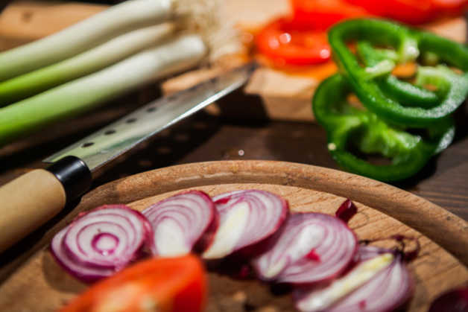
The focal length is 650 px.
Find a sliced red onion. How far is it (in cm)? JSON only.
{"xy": [308, 250], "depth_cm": 29.0}
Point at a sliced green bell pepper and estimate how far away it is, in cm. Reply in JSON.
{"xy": [373, 135], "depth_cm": 38.8}
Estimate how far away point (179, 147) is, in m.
0.420
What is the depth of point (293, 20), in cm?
53.3
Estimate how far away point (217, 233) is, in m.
0.301
